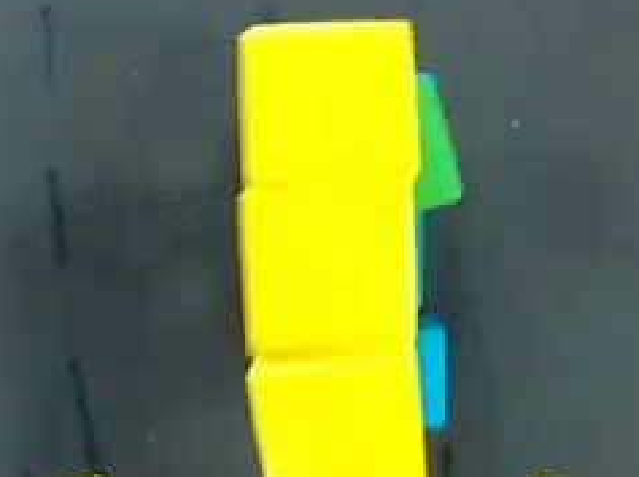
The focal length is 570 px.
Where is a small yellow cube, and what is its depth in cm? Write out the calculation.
Pixel: (327, 254)
Edges: (244, 272), (413, 272)
Size in pixels = 413 - 244 = 169 px
Physical size: about 3.0 cm
Depth = focal length * physical size / size in pixels = 570 * 3.0 / 169 = 10.1 cm
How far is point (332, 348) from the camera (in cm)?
10.0
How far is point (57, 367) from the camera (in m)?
0.195
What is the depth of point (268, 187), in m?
0.098
